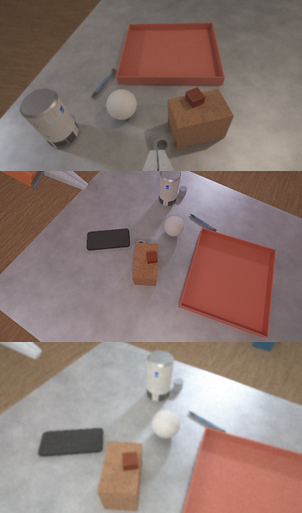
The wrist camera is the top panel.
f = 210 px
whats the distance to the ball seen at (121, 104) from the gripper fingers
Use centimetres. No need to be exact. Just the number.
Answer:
26
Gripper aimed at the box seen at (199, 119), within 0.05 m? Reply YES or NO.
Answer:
NO.
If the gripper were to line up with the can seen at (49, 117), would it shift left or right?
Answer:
left
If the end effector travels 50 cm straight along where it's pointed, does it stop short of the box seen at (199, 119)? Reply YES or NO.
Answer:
NO.
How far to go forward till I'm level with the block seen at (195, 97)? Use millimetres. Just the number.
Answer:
201
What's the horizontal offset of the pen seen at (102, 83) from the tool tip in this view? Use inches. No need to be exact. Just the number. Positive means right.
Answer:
-5
